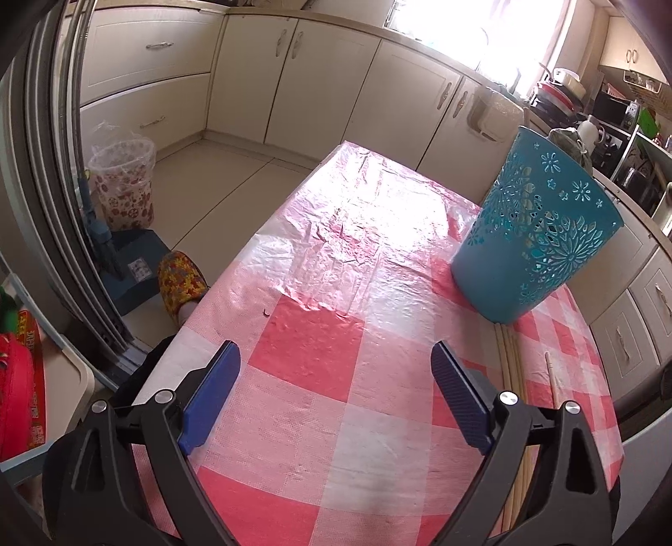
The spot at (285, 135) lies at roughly one hundred eleven centimetres from the camera.
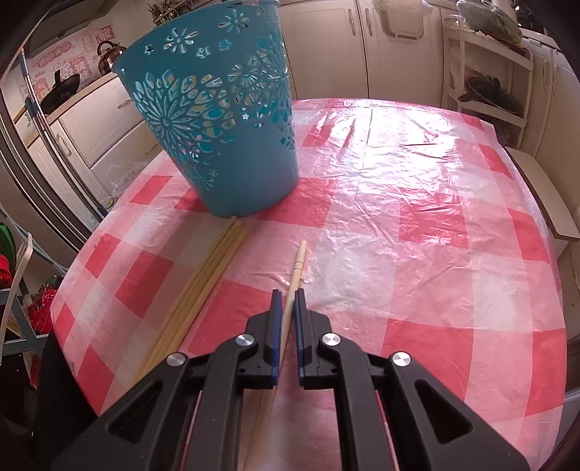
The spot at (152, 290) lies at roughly sixteen centimetres from the camera.
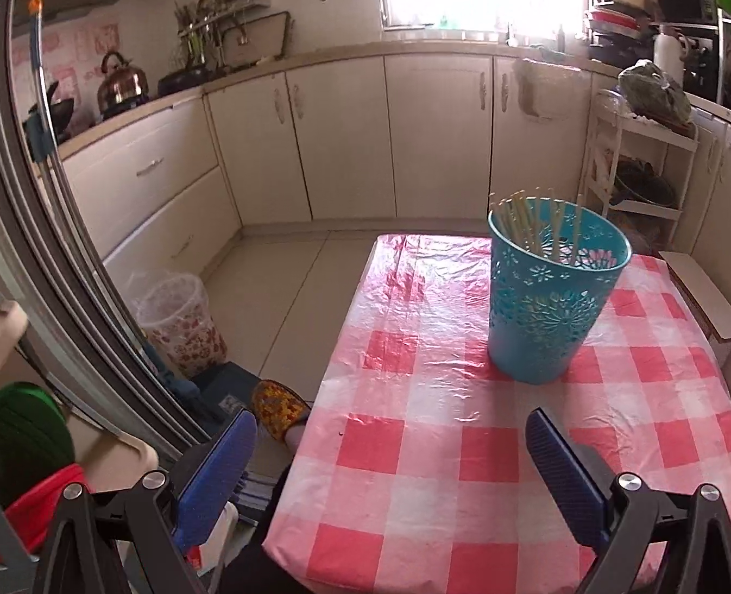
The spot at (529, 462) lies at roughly twenty-four centimetres from the camera.
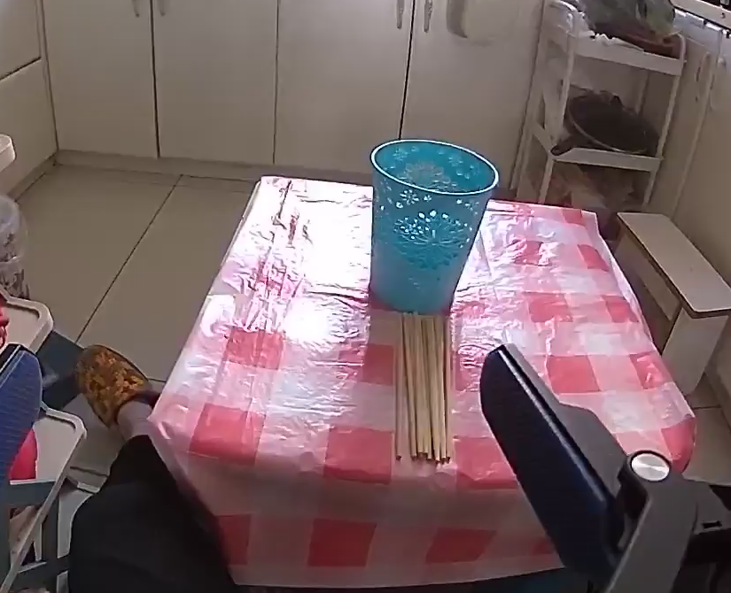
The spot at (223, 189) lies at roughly one hundred fifty-eight centimetres from the camera.
